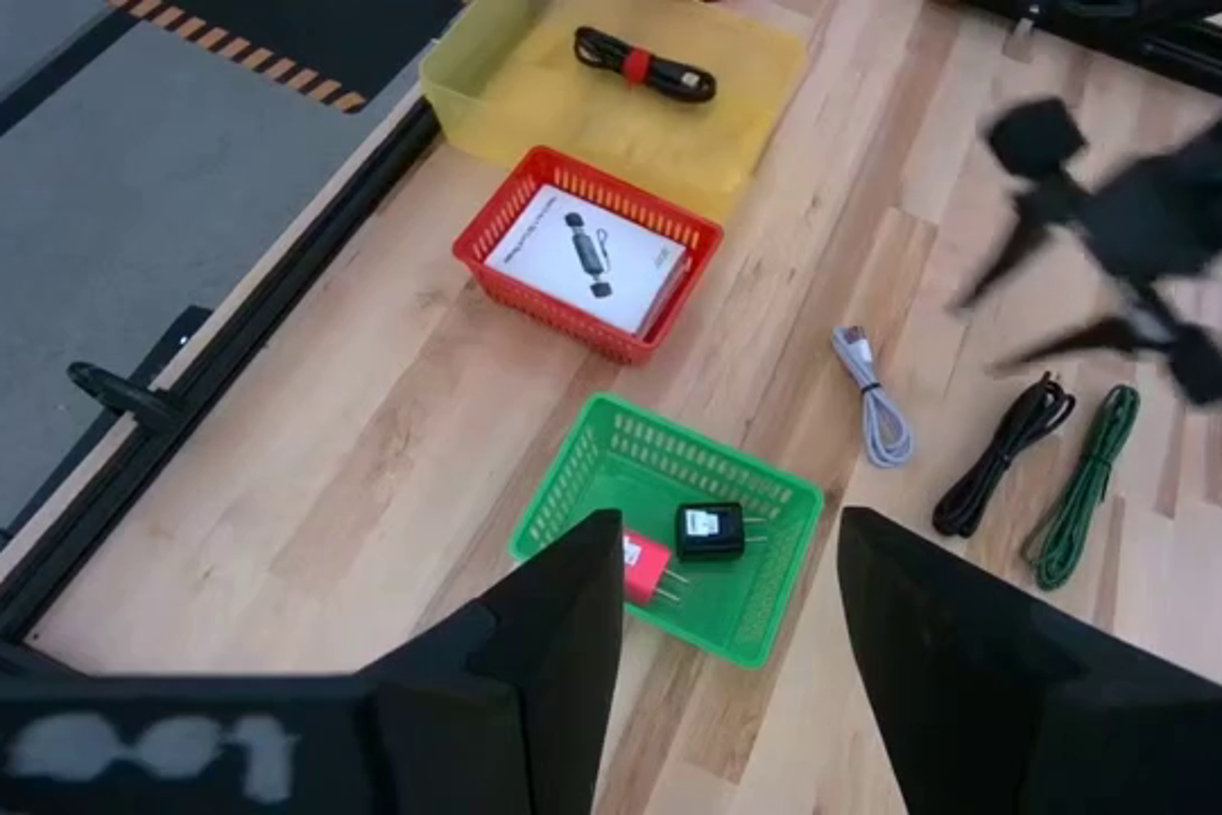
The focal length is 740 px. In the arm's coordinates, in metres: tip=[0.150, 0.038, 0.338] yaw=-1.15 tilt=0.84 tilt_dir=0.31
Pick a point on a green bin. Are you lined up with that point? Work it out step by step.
Green bin: pixel (557, 485)
Spot straight below the gripper: (618, 733)
Error right in the picture ≈ -0.043 m
Error up in the picture ≈ 0.131 m
Picture right, in the arm's axes = (cos(yaw), sin(yaw)) = (cos(-1.15), sin(-1.15)) = (0.408, -0.913)
Picture up, in the arm's axes = (-sin(yaw), cos(yaw)) = (0.913, 0.408)
Move = error right · picture right + error up · picture up = -0.043 · (0.408, -0.913) + 0.131 · (0.913, 0.408) = (0.102, 0.093) m
New position = tip + move = (0.150, 0.038) + (0.102, 0.093) = (0.252, 0.131) m
Length of the move = √(0.102² + 0.093²) = 0.138 m
Lined up (within 0.02 m)? 0.138 ≥ 0.02, so no
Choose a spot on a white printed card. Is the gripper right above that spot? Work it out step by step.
White printed card: pixel (589, 252)
Spot straight below the gripper: (618, 733)
Error right in the picture ≈ -0.034 m
Error up in the picture ≈ 0.304 m
Picture right, in the arm's axes = (cos(yaw), sin(yaw)) = (cos(-1.15), sin(-1.15)) = (0.408, -0.913)
Picture up, in the arm's axes = (-sin(yaw), cos(yaw)) = (0.913, 0.408)
Move = error right · picture right + error up · picture up = -0.034 · (0.408, -0.913) + 0.304 · (0.913, 0.408) = (0.264, 0.155) m
New position = tip + move = (0.150, 0.038) + (0.264, 0.155) = (0.414, 0.193) m
Length of the move = √(0.264² + 0.155²) = 0.306 m
Lined up (within 0.02 m)? 0.306 ≥ 0.02, so no
